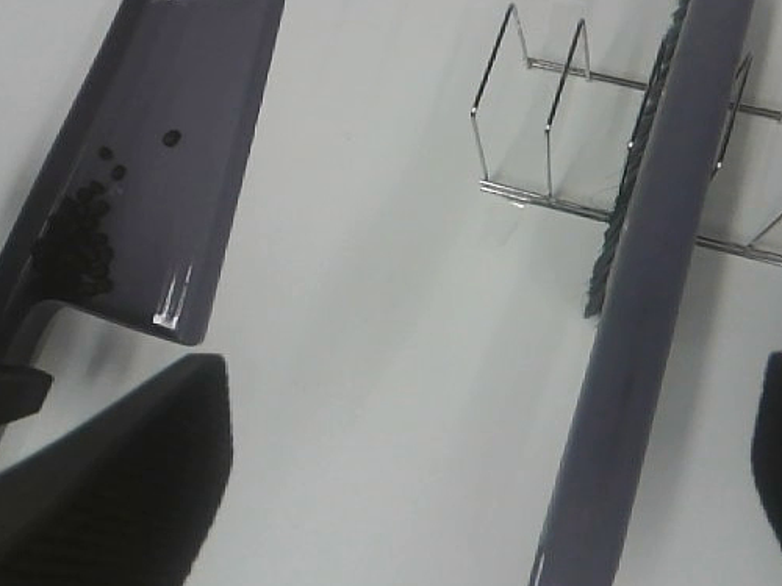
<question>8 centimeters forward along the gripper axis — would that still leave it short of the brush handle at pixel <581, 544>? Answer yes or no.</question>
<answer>yes</answer>
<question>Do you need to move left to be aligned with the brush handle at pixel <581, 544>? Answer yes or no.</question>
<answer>no</answer>
